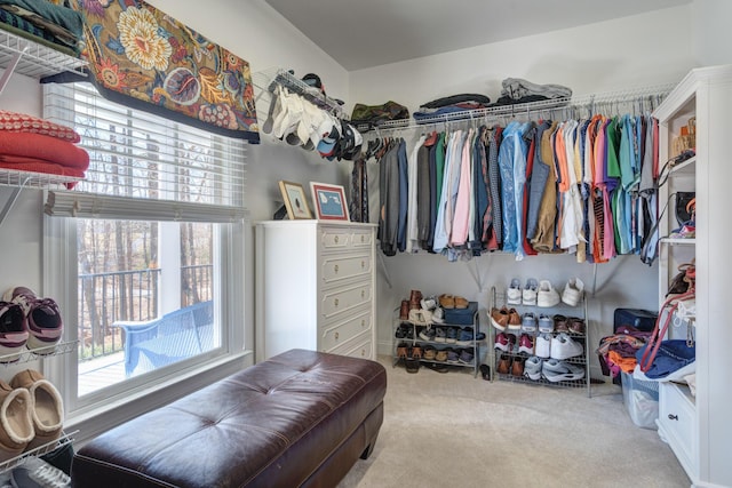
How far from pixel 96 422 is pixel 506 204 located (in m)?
2.46

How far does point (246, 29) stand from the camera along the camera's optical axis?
2.31 meters

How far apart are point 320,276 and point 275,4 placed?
1817 mm

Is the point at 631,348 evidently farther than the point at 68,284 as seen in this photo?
Yes

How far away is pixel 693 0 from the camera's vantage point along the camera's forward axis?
8.28 feet

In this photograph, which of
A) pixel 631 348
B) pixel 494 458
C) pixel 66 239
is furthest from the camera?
pixel 631 348

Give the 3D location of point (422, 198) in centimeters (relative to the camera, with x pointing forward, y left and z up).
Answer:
(285, -43, 34)

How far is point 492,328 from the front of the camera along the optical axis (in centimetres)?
294

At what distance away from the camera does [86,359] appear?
1.54m

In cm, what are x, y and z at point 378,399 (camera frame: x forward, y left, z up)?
(174, -6, -71)

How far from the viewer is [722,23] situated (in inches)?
86.6

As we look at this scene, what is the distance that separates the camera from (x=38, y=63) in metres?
1.14

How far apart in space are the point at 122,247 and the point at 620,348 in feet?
8.91

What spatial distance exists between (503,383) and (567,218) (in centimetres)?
128

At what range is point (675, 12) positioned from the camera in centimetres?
259

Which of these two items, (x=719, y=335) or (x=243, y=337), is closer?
(x=719, y=335)

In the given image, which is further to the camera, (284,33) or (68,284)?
(284,33)

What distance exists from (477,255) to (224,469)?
7.06ft

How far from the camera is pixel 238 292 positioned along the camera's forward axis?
7.35 ft

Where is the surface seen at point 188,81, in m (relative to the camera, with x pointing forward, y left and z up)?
(1.71, 0.80, 0.73)

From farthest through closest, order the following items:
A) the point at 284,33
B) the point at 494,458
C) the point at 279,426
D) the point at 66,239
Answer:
the point at 284,33, the point at 494,458, the point at 66,239, the point at 279,426

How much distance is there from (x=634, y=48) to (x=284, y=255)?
9.30 ft

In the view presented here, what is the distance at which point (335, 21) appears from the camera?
2705 millimetres
